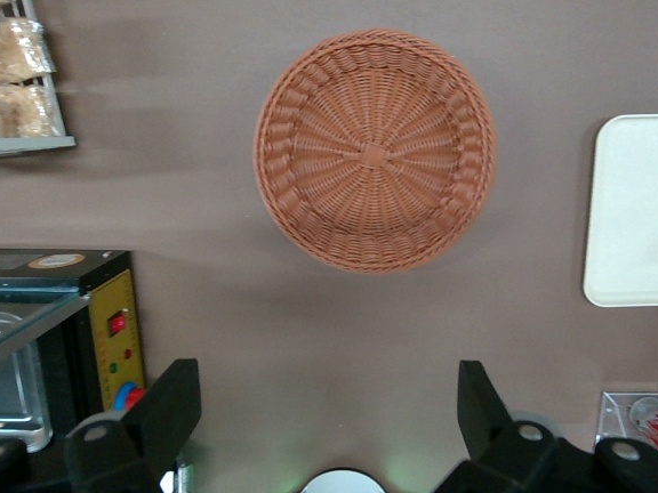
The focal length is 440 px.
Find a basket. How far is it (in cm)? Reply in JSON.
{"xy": [376, 144], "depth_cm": 57.5}
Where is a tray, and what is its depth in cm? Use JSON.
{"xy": [657, 161], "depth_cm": 58.4}
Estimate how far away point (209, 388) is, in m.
0.677
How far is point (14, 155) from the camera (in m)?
0.600
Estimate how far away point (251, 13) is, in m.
0.553
